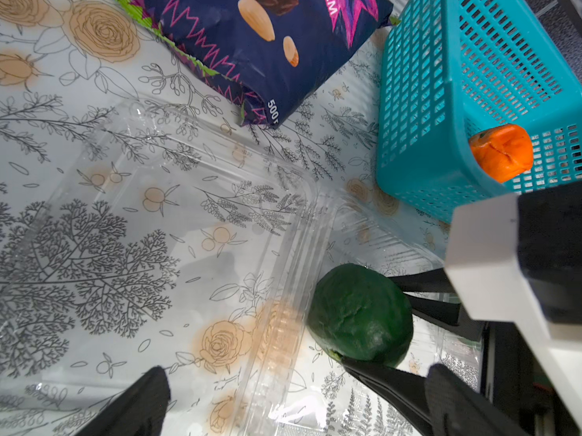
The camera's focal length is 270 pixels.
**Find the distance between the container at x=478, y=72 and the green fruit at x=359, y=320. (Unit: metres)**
It comes to 0.381 metres.

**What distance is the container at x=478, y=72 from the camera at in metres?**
Around 0.359 metres.

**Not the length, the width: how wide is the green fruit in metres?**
Something like 0.065 metres.

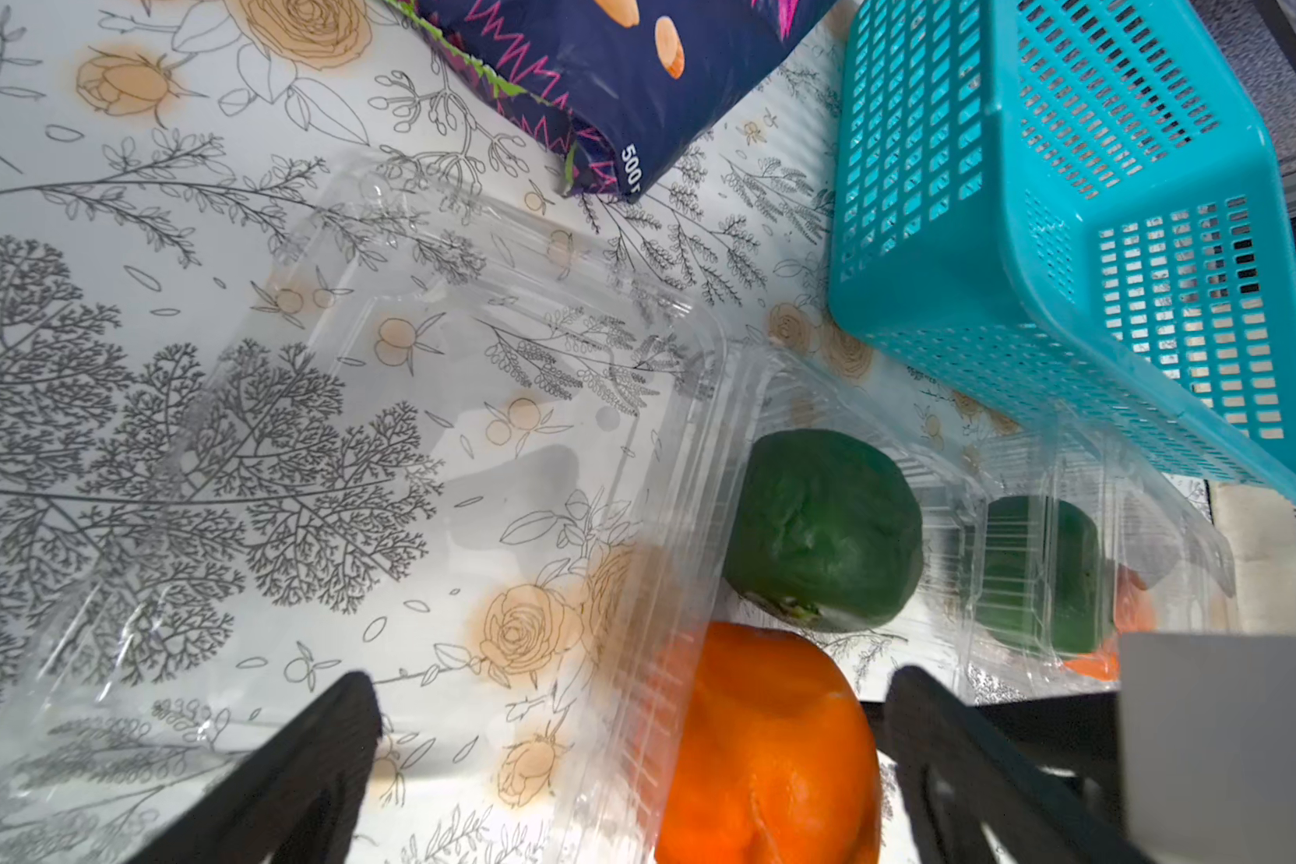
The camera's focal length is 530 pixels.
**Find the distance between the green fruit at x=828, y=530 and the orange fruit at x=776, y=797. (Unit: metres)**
It comes to 0.070 metres.

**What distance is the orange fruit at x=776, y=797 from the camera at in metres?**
Around 0.138 metres.

